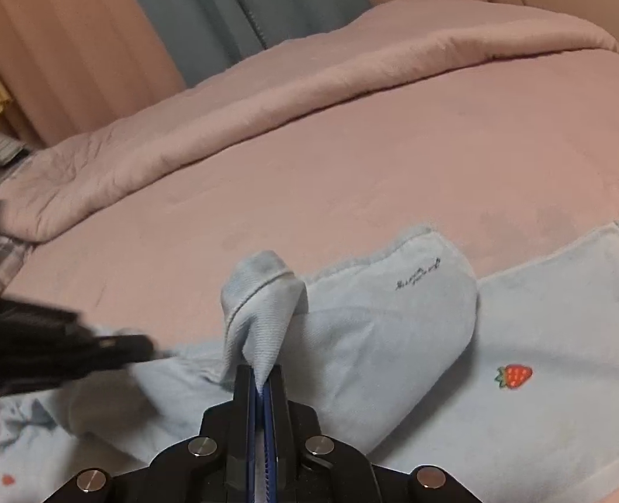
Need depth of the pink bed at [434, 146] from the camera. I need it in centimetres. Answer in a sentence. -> The camera is separated from the pink bed at [434, 146] by 38.7 cm.
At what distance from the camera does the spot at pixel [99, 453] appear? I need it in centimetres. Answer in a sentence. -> The photo places the spot at pixel [99, 453] at a depth of 20.7 cm.
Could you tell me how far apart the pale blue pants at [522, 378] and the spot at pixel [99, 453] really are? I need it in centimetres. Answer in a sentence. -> Measured point to point, the pale blue pants at [522, 378] and the spot at pixel [99, 453] are 28.9 cm apart.
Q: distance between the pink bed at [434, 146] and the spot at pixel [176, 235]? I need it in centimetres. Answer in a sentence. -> A string stretched from the pink bed at [434, 146] to the spot at pixel [176, 235] would measure 34.8 cm.
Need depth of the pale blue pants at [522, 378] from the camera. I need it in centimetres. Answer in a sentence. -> The estimated depth of the pale blue pants at [522, 378] from the camera is 15.6 cm.
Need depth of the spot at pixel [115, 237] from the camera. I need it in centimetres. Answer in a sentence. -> The spot at pixel [115, 237] appears at a camera distance of 58.0 cm.
